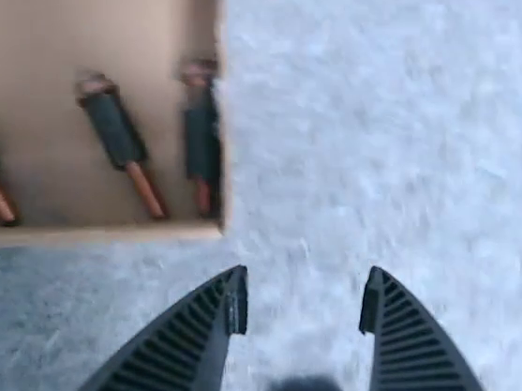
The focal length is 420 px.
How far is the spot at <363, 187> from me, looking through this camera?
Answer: 0.216 metres.
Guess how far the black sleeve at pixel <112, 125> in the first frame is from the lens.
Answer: 0.205 metres.
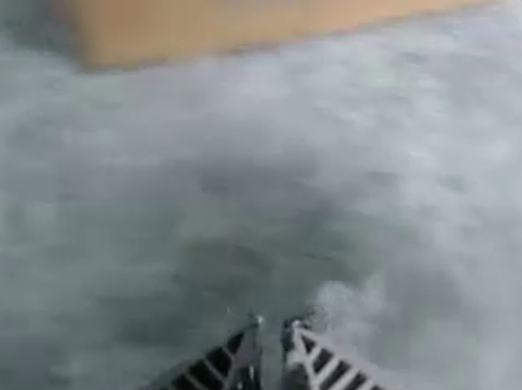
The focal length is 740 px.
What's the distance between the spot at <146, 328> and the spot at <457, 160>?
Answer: 0.110 metres.
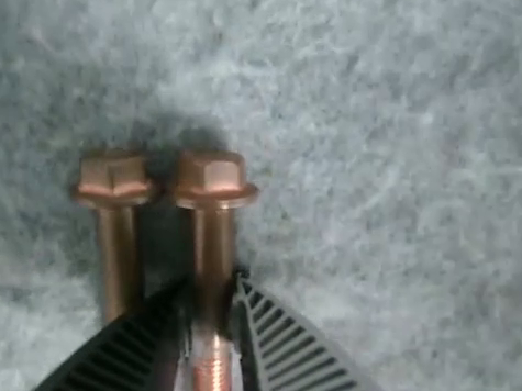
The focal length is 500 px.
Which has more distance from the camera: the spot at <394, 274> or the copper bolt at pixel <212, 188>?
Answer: The spot at <394, 274>.
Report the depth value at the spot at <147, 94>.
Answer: 0.111 metres.
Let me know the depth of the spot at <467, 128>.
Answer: 0.116 metres.
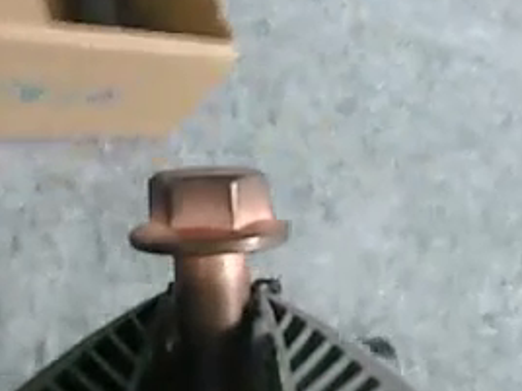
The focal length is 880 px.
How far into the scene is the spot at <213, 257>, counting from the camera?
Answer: 0.114 metres.
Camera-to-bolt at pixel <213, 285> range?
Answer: 0.115 metres.
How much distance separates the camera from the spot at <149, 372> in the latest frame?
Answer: 0.111 metres.
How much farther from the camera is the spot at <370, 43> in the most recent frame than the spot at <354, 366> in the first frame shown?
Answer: 0.198 metres.
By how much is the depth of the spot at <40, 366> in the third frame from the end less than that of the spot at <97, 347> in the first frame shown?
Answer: 0.029 metres.
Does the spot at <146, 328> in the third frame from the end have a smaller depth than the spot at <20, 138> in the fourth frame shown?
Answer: Yes.
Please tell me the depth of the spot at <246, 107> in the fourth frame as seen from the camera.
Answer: 0.344 metres.
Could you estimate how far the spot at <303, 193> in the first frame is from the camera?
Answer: 0.218 metres.
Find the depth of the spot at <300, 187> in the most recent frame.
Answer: 0.337 metres.
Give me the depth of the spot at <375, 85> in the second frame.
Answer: 0.244 metres.
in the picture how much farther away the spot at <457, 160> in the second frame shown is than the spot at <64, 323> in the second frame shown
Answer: 0.037 metres.
